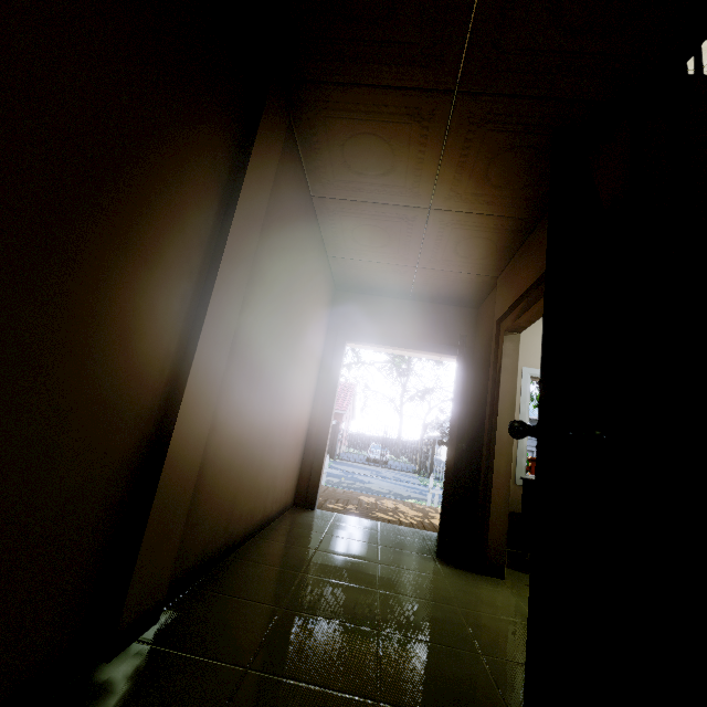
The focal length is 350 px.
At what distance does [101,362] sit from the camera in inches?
42.4

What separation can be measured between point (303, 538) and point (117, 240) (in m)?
2.77

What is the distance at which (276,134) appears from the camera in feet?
6.52

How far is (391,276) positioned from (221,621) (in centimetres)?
350

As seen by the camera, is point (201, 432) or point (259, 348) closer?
point (201, 432)

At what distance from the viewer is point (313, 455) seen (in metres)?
4.32

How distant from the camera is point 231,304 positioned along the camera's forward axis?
175 cm

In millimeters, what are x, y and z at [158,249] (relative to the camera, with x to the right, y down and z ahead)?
(-691, -370, 1253)

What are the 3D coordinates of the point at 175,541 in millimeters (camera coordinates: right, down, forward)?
(-788, 831, 1561)

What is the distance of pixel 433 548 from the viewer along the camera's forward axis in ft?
11.3

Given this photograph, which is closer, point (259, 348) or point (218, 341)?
point (218, 341)

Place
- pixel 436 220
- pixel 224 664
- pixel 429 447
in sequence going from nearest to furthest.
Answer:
1. pixel 224 664
2. pixel 436 220
3. pixel 429 447

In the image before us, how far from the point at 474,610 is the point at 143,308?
250 centimetres

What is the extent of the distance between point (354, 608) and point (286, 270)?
2.21m

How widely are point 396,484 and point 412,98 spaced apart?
17744mm

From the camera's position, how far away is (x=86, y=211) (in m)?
0.95

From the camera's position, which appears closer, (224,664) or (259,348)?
(224,664)

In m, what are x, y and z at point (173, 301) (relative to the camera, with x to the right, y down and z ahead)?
(-0.70, -0.21, 1.38)

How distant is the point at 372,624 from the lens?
1815mm

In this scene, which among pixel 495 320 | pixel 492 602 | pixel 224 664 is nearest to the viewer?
pixel 224 664

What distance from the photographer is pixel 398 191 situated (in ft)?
9.05

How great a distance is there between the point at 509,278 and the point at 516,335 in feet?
1.76

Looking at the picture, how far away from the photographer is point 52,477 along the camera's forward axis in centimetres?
97
